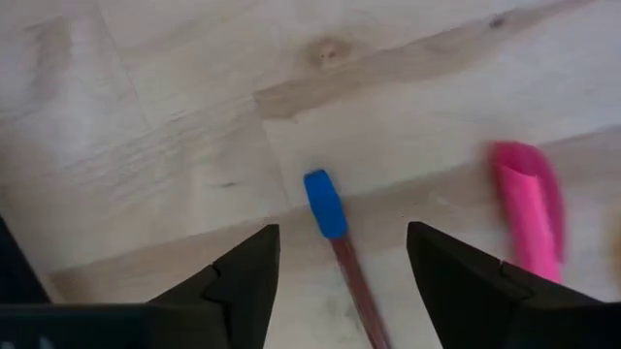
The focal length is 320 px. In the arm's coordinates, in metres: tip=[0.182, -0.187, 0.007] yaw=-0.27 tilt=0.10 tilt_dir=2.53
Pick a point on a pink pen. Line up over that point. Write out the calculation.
Pink pen: pixel (529, 203)
Spot straight below the gripper: (342, 202)
Offset right in the picture: about 0.074 m
Offset up in the picture: about 0.004 m
Picture right, in the arm's axes = (cos(yaw), sin(yaw)) = (cos(-0.27), sin(-0.27)) = (0.964, -0.267)
Picture up, in the arm's axes = (-sin(yaw), cos(yaw)) = (0.267, 0.964)
Move = offset right * picture right + offset up * picture up = 0.074 * (0.964, -0.267) + 0.004 * (0.267, 0.964) = (0.072, -0.016) m
Goal = tip + move = (0.182, -0.187) + (0.072, -0.016) = (0.254, -0.203) m
Distance to move = sqrt(0.072^2 + (-0.016)^2) = 0.074 m
Lined up already (within 0.02 m)? 0.074 >= 0.02, so no
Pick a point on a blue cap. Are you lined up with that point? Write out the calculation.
Blue cap: pixel (325, 203)
Spot straight below the gripper: (342, 202)
Offset right in the picture: about -0.007 m
Offset up in the picture: about -0.001 m
Picture right, in the arm's axes = (cos(yaw), sin(yaw)) = (cos(-0.27), sin(-0.27)) = (0.964, -0.267)
Picture up, in the arm's axes = (-sin(yaw), cos(yaw)) = (0.267, 0.964)
Move = offset right * picture right + offset up * picture up = -0.007 * (0.964, -0.267) + (-0.001) * (0.267, 0.964) = (-0.007, 0.001) m
Goal = tip + move = (0.182, -0.187) + (-0.007, 0.001) = (0.175, -0.186) m
Distance to move = sqrt((-0.007)^2 + 0.001^2) = 0.007 m
Lined up (within 0.02 m)? 0.007 < 0.02, so yes
